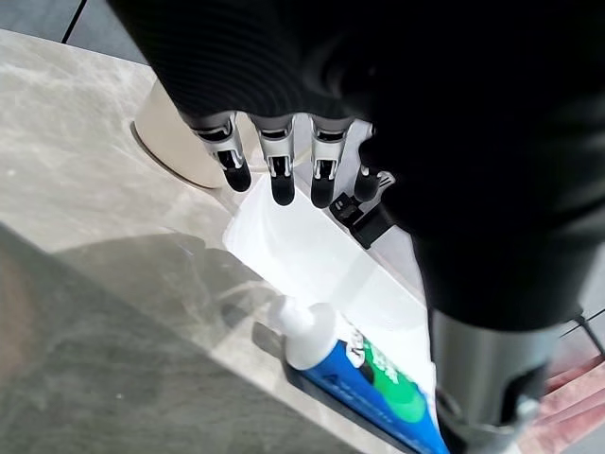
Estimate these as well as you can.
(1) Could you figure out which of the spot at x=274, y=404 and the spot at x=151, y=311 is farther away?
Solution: spot at x=274, y=404
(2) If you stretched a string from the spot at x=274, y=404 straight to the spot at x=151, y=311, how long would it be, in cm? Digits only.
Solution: 7.2
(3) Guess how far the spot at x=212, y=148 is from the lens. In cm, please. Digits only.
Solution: 13.6
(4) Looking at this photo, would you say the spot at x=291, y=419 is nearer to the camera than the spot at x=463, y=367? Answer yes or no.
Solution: No
